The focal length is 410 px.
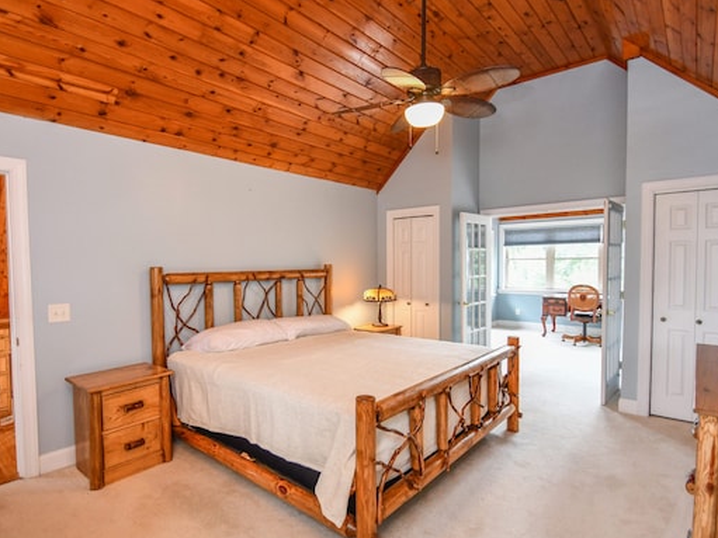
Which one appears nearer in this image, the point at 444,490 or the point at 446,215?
the point at 444,490

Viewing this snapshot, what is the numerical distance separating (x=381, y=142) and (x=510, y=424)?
3.22 meters

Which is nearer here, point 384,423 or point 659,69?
point 384,423

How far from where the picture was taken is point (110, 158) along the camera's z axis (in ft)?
10.1

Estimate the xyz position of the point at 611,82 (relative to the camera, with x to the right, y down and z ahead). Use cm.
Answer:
(269, -199, 440)

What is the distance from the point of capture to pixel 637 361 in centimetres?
384

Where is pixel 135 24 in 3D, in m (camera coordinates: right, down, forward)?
(-1.32, -1.45, 2.42)

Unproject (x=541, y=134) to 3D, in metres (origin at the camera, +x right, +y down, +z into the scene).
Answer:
(2.15, -1.59, 4.86)

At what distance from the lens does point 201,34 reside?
8.67 feet

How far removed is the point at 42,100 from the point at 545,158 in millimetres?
4769

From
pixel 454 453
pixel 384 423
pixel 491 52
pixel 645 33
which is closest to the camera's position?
pixel 384 423

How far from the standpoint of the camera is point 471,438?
2774 mm

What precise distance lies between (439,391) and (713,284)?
2.83 m

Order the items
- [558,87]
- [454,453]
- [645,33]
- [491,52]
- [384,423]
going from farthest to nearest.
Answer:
[558,87], [491,52], [645,33], [454,453], [384,423]

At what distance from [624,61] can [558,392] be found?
11.5ft

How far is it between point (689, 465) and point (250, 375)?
3.04 m

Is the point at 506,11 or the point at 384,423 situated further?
the point at 506,11

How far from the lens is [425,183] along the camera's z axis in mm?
5064

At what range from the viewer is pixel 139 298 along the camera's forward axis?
3.26 metres

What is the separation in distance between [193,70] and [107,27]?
0.59m

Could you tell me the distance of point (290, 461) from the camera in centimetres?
227

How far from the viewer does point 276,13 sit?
2716 mm

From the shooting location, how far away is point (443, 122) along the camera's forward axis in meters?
4.88
